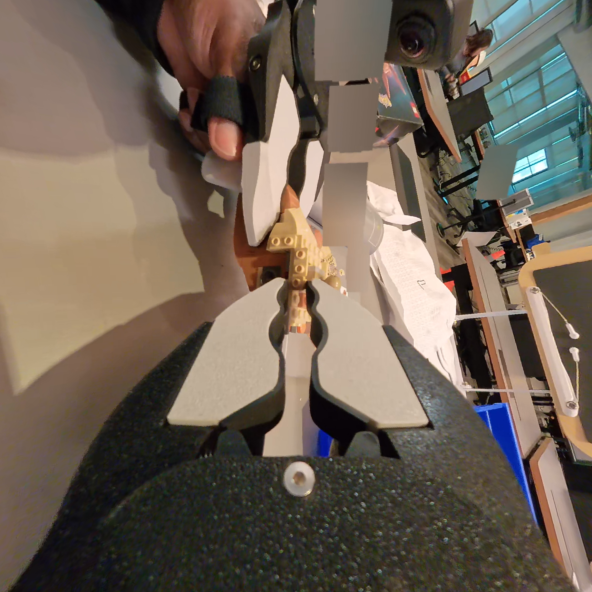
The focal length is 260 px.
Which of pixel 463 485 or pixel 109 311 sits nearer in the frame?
pixel 463 485

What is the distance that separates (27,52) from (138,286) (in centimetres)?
15.6

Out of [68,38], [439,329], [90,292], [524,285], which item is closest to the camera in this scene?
[90,292]

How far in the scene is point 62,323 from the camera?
0.141 meters

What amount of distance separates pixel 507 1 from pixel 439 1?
828.7cm

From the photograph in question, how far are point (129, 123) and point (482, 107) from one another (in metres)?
3.853

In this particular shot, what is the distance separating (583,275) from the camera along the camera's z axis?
441 millimetres

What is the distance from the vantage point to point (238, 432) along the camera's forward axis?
60 millimetres

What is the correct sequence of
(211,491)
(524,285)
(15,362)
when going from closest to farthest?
(211,491) → (15,362) → (524,285)

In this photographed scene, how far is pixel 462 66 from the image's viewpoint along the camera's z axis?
379.5cm

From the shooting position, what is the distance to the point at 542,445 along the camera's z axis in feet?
4.807

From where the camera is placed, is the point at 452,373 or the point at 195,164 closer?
the point at 195,164

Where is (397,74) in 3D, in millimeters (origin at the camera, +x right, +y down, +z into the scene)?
(193, -421, 505)

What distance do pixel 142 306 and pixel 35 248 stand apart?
59mm

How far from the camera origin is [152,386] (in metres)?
0.071

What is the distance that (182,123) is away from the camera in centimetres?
20.4

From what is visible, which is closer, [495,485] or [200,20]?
[495,485]

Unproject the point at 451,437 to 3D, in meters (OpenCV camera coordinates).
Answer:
(0.036, 0.034, 0.060)

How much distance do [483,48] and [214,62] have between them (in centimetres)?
583.5

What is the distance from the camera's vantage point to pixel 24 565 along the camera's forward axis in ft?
0.363

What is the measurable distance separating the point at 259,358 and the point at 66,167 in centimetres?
18.1

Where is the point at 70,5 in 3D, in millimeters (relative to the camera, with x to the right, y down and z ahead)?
(-160, -204, 189)

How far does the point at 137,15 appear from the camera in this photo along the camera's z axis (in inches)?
7.13
